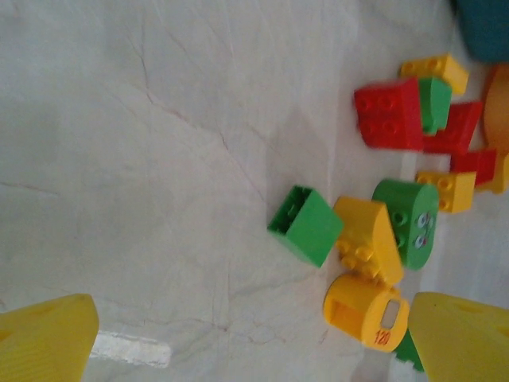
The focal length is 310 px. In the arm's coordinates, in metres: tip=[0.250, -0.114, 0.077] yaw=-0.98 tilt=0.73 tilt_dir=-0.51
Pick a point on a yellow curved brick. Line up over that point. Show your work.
Yellow curved brick: pixel (367, 246)
Spot straight below the gripper: (166, 255)
Offset right in the picture ≈ 0.113 m
Offset up in the picture ≈ -0.012 m (measured parallel to the ground, though from here the point appears above the landing spot)
Picture right, in the arm's axes = (cos(yaw), sin(yaw)) = (cos(-0.98), sin(-0.98)) = (0.557, -0.830)
Picture up, in the arm's axes = (-sin(yaw), cos(yaw)) = (0.830, 0.557)
Move = offset right × picture right + offset up × picture up = 0.113 × (0.557, -0.830) + (-0.012) × (0.830, 0.557) = (0.053, -0.100) m
Target = tip + move = (0.250, -0.114) + (0.053, -0.100) = (0.303, -0.214) m
Length of the move = √(0.053² + (-0.100)²) = 0.113 m
Lined up before the move (within 0.02 m)? 0.113 ≥ 0.02, so no
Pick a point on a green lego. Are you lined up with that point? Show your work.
Green lego: pixel (435, 93)
Spot straight below the gripper: (166, 255)
Offset right in the picture ≈ 0.169 m
Offset up in the picture ≈ 0.081 m
Picture right, in the arm's axes = (cos(yaw), sin(yaw)) = (cos(-0.98), sin(-0.98)) = (0.557, -0.830)
Picture up, in the arm's axes = (-sin(yaw), cos(yaw)) = (0.830, 0.557)
Move = offset right × picture right + offset up × picture up = 0.169 × (0.557, -0.830) + 0.081 × (0.830, 0.557) = (0.161, -0.095) m
Target = tip + move = (0.250, -0.114) + (0.161, -0.095) = (0.411, -0.209) m
Length of the move = √(0.161² + (-0.095)²) = 0.187 m
Lined up (within 0.02 m)? 0.187 ≥ 0.02, so no
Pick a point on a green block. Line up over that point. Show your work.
Green block: pixel (308, 227)
Spot straight below the gripper: (166, 255)
Offset right in the picture ≈ 0.074 m
Offset up in the picture ≈ 0.004 m
Picture right, in the arm's axes = (cos(yaw), sin(yaw)) = (cos(-0.98), sin(-0.98)) = (0.557, -0.830)
Picture up, in the arm's axes = (-sin(yaw), cos(yaw)) = (0.830, 0.557)
Move = offset right × picture right + offset up × picture up = 0.074 × (0.557, -0.830) + 0.004 × (0.830, 0.557) = (0.045, -0.059) m
Target = tip + move = (0.250, -0.114) + (0.045, -0.059) = (0.295, -0.173) m
Length of the move = √(0.045² + (-0.059)²) = 0.074 m
Lined up before the move (within 0.02 m)? 0.074 ≥ 0.02, so no
